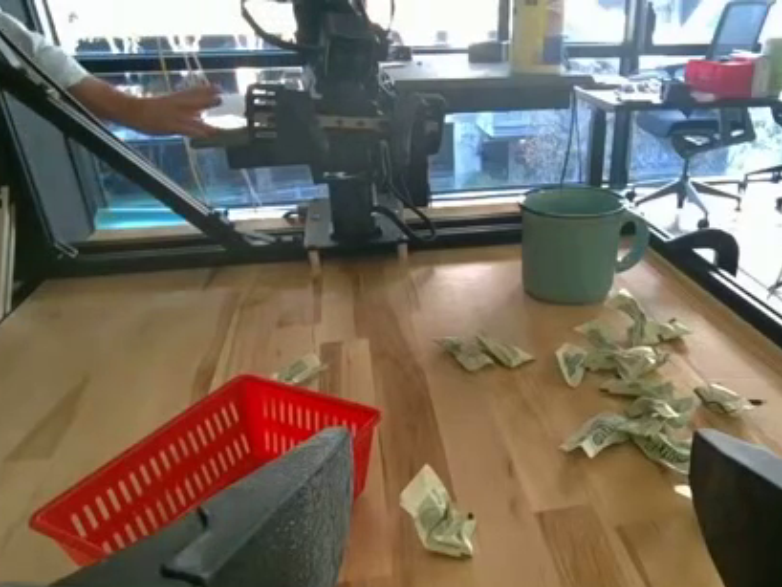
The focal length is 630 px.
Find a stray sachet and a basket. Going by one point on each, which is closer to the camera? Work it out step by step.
Stray sachet: at (446, 526), depth ≈ 37.6 cm
Basket: at (259, 413), depth ≈ 41.8 cm
Depths: 37.6 < 41.8
Closer: stray sachet
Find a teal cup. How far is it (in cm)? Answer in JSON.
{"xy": [578, 217], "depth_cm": 60.1}
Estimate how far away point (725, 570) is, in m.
0.095
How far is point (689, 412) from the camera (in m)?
0.458
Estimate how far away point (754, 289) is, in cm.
64.1
